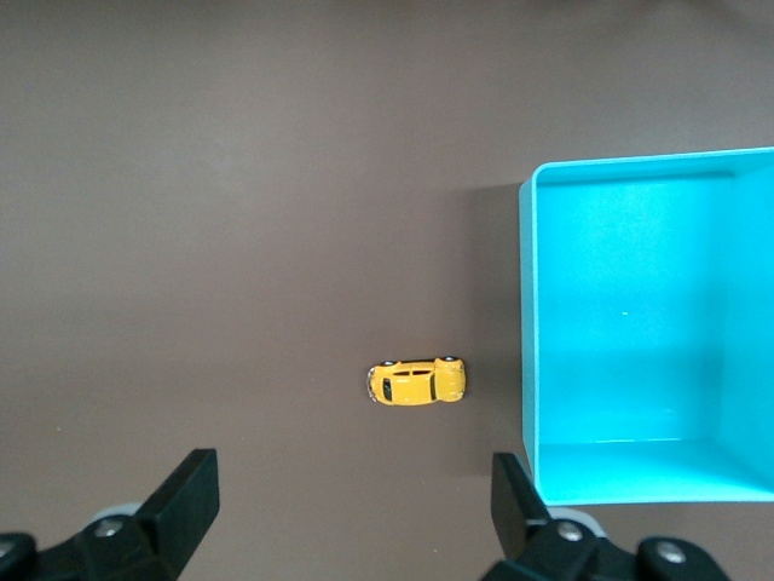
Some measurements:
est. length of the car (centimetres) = 10.9
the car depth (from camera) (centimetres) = 50.2
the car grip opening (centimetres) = 4.7
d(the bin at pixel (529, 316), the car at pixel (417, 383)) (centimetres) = 13.8
